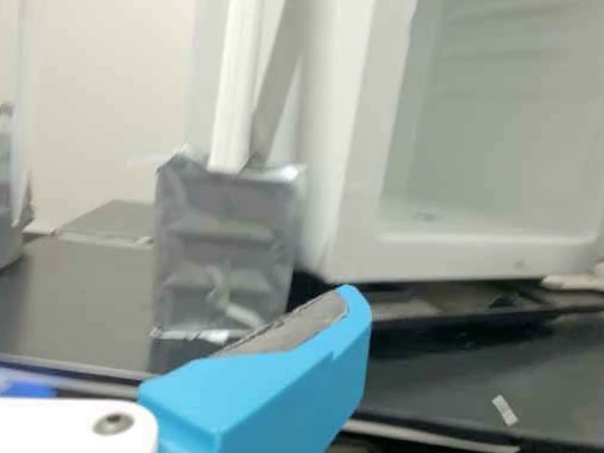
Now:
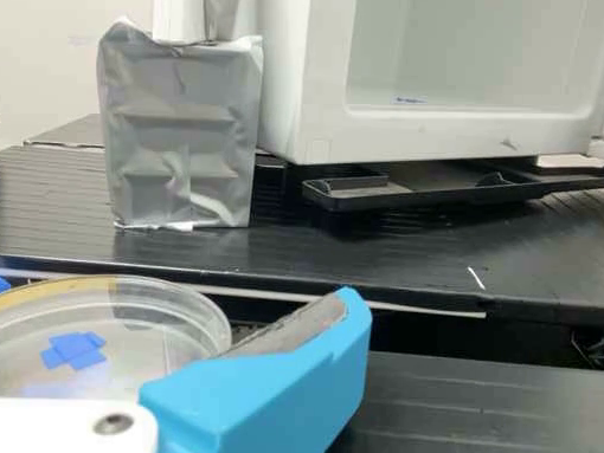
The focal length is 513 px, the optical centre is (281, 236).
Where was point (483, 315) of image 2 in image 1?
[511, 452]
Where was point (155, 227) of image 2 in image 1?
[192, 337]
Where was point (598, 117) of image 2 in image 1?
[603, 242]
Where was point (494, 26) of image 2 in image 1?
[501, 150]
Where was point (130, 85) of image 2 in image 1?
[183, 206]
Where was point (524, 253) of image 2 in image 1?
[545, 382]
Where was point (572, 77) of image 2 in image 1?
[576, 204]
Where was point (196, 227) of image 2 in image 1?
[230, 338]
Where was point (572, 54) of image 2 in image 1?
[576, 184]
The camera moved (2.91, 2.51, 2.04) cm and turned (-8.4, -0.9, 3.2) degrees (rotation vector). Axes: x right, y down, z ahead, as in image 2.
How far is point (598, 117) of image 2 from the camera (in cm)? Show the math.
Match in image 1: (603, 242)
Lens distortion: small
With the camera's turn undone = (603, 242) rotated by (8.4, 0.9, -3.2) degrees = (616, 147)
Shift in y = 147 - 117 = 30 px
Pixels from centre = 147 - 236 = -89 px
Depth = (focal length × move down - pixels from centre × move ahead) / shift = (513 × 2.51 - (-89) × 2.04) / 30 = (1287.63 - (-181.56)) / 30 = 1469.19 / 30 = 49.0 cm
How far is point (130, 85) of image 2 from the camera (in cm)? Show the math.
Match in image 1: (183, 206)
Lens distortion: small
With the camera's turn undone = (183, 206) rotated by (8.4, 0.9, -3.2) degrees = (186, 135)
Shift in x = 186 - 130 = 56 px
Pixels from centre = 186 - 281 = -95 px
Depth = (focal length × move right - pixels from centre × move ahead) / shift = (513 × 2.91 - (-95) × 2.04) / 56 = (1492.83 - (-193.8)) / 56 = 1686.63 / 56 = 30.1 cm
